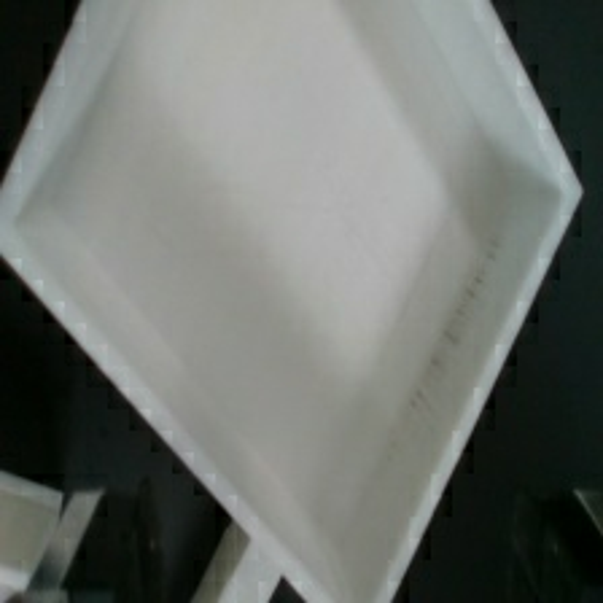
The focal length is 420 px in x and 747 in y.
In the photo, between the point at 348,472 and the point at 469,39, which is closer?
the point at 469,39

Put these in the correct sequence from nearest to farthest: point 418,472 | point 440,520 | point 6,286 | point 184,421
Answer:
point 184,421 → point 418,472 → point 6,286 → point 440,520

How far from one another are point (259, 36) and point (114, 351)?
64mm

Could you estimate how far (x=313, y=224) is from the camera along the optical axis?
0.439 feet

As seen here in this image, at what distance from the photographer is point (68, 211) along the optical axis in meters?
0.12

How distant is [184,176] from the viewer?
0.13 meters

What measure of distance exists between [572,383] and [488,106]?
7.93 inches

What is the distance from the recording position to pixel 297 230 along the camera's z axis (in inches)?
5.23

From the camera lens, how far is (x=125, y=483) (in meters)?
0.23

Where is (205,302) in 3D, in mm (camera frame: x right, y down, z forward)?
(-31, 1, 133)

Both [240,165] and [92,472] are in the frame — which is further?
[92,472]

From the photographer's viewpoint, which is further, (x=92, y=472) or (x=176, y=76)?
(x=92, y=472)

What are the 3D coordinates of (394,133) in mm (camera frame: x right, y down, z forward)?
(28, -29, 135)

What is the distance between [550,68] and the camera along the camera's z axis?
9.73 inches

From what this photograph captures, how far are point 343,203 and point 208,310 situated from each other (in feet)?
0.15

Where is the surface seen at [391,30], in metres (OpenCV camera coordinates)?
(0.026, -0.046, 0.131)

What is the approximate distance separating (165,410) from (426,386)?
8.3cm

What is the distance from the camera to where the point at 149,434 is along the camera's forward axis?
22.6 cm

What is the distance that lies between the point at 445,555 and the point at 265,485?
18.5 centimetres

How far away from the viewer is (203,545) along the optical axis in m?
0.24

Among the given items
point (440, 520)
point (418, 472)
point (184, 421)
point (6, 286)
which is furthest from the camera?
point (440, 520)

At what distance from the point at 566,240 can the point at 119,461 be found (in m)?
0.27

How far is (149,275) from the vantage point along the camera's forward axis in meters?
0.13
